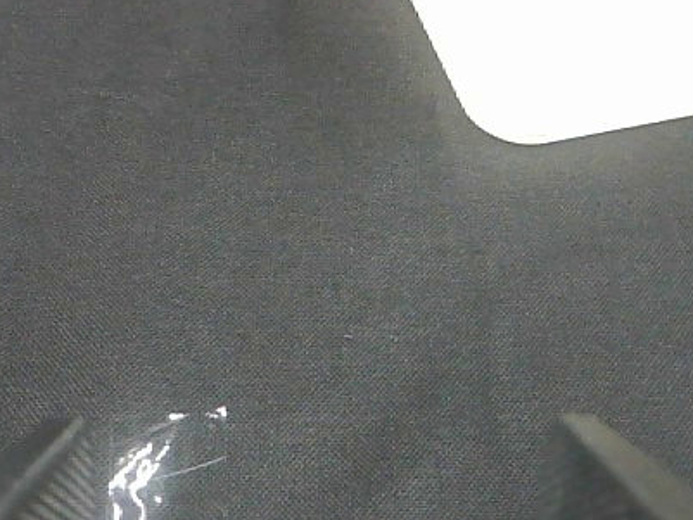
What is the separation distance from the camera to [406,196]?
421mm

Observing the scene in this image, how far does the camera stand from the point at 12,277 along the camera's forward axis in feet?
1.252

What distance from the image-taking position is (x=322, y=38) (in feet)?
1.557

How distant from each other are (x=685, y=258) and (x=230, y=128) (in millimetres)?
228

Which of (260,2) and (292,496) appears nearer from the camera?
(292,496)

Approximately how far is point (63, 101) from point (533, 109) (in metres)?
0.236

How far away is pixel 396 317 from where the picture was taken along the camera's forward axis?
0.385m

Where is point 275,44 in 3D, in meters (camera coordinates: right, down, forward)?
(-0.039, -0.118, 0.471)

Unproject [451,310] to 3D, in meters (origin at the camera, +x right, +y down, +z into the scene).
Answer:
(0.047, 0.022, 0.388)

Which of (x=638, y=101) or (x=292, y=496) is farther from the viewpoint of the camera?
(x=638, y=101)

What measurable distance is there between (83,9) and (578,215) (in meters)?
0.288

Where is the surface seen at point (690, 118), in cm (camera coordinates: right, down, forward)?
(17.9, -7.4, 46.1)

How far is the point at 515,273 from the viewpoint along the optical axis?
0.401 metres

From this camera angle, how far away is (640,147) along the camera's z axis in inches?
17.61

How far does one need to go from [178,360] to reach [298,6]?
0.744 feet

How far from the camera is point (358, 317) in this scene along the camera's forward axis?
15.09 inches

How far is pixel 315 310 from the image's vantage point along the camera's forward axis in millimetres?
383

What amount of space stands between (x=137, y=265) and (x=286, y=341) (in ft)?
0.255

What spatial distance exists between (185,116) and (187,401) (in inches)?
6.15

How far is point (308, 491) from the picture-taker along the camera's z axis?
34.0cm
